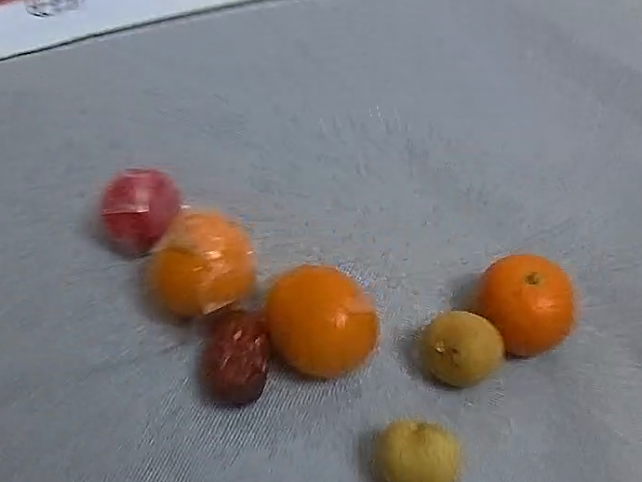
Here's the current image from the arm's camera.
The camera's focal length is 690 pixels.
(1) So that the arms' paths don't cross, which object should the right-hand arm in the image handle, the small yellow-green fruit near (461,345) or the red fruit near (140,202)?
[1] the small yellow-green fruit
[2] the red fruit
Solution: 1
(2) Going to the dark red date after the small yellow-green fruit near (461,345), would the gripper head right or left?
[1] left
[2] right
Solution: 1
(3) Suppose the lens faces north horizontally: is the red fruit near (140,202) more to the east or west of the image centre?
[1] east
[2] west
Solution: 2
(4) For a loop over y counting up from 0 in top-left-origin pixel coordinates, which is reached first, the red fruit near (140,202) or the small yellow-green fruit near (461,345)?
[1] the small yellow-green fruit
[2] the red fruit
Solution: 2
